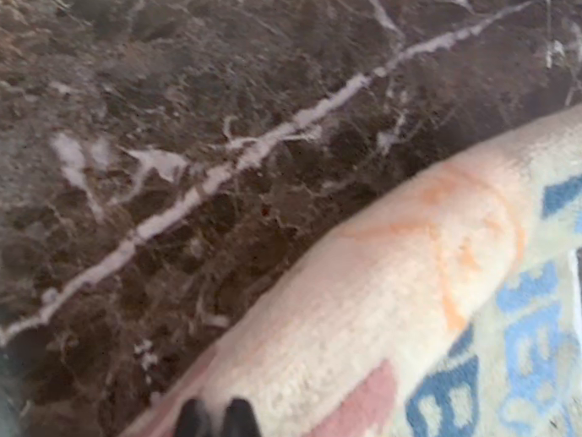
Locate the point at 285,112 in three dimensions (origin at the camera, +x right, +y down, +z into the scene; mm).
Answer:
(-3, -37, 206)

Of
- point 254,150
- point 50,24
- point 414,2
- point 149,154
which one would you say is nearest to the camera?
point 50,24

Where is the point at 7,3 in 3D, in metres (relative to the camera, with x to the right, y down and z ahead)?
(-0.081, -0.057, 0.146)

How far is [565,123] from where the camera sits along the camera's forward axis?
207 mm

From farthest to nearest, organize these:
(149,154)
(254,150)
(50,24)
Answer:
(254,150), (149,154), (50,24)

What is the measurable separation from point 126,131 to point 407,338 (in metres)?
0.10

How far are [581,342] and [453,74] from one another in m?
0.16

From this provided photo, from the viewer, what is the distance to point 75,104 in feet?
0.53

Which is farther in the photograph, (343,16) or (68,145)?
(343,16)

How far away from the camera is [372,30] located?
223mm

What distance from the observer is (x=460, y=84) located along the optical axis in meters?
0.26

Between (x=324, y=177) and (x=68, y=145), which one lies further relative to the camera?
(x=324, y=177)

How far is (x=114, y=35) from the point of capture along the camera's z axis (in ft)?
0.54

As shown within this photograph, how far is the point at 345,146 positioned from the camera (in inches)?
8.81

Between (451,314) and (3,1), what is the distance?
144mm

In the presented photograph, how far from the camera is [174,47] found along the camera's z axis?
17.7 centimetres

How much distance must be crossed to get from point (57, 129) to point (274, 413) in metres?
0.10

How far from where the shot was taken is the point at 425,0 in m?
0.24

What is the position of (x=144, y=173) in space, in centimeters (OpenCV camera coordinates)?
(-4.7, -1.4, 17.9)

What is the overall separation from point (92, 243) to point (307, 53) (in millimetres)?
99

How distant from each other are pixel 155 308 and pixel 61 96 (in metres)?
0.07

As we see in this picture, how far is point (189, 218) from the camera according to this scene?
191mm

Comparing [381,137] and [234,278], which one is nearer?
[234,278]
